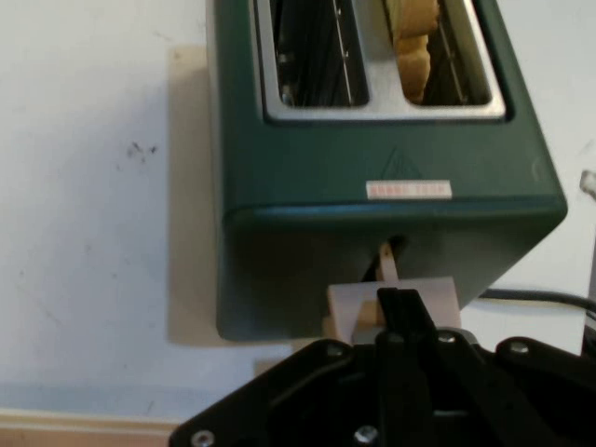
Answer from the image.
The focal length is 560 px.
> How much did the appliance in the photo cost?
The photo can't show what it cost, so I can't tell.
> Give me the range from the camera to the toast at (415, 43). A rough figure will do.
~22cm
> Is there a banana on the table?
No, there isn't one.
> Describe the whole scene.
A dark green toaster with a silver-framed top stands on a white surface, with a piece of bread in its right-hand slot. A black gripper reaches in from the bottom of the view, at a pale block on the front of the toaster. A dark cord runs off to the right.
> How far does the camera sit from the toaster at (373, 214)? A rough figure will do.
~19cm
